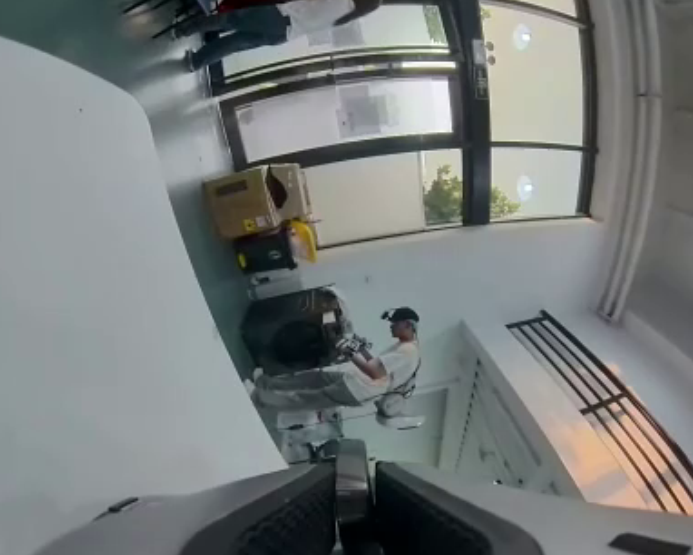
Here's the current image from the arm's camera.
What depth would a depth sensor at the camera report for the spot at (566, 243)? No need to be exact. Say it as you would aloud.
Three hundred six centimetres.

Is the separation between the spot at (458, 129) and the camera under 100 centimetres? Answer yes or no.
No.

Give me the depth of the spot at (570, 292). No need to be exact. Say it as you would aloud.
Three hundred thirty-one centimetres.

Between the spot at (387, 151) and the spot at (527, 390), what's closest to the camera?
The spot at (527, 390).

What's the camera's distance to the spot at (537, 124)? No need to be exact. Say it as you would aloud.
Two hundred seventy-eight centimetres.

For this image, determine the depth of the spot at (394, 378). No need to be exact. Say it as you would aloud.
One hundred eighty-eight centimetres.

